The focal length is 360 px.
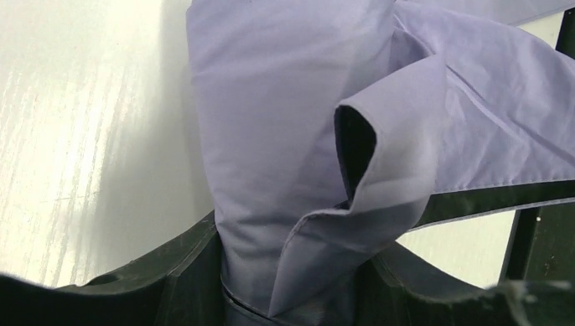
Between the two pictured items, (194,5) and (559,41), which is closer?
(194,5)

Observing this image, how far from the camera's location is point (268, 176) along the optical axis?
4.06 inches

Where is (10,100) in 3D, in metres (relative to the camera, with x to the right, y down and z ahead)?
(-0.095, -0.022, 0.130)

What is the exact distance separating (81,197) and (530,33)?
0.827ft

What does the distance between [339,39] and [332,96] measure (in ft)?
0.054

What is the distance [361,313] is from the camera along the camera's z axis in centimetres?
9.5

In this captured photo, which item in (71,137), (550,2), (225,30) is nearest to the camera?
(225,30)

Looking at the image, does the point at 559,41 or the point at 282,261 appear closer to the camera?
the point at 282,261

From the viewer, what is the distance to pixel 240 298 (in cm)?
10.5

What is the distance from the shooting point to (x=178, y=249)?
0.314 ft

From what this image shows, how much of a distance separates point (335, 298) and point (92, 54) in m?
0.121

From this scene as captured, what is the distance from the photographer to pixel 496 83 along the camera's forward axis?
7.97 inches

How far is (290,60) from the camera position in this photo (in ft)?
0.343

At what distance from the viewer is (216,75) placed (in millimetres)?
114

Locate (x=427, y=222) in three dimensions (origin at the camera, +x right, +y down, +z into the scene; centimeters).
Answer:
(7.6, 3.2, 19.2)

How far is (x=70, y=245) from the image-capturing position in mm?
138

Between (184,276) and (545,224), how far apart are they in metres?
0.240

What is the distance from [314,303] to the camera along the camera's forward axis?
0.100 meters

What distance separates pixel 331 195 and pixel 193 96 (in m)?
0.079

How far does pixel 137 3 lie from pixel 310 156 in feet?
0.311

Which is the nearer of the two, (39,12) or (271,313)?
(271,313)

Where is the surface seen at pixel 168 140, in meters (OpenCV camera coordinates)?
(-0.047, -0.009, 0.147)

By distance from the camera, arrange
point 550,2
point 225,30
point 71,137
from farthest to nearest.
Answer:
point 550,2 → point 71,137 → point 225,30
